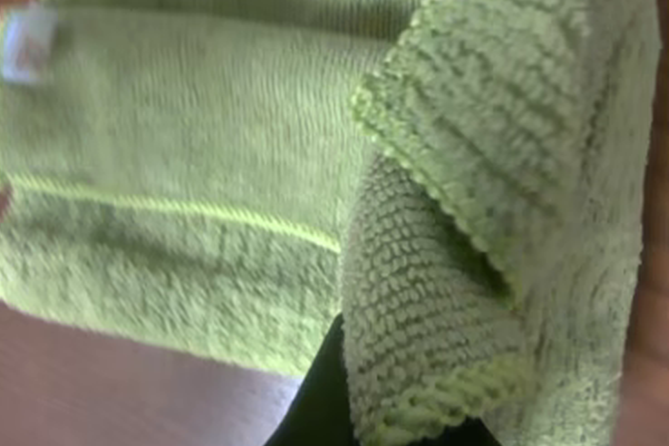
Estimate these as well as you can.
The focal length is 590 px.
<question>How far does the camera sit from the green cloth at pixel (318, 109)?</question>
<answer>I'd say 6.5 inches.</answer>
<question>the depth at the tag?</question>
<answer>Roughly 7.3 inches from the viewpoint.</answer>
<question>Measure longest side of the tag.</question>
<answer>I'd guess 1.1 inches.</answer>
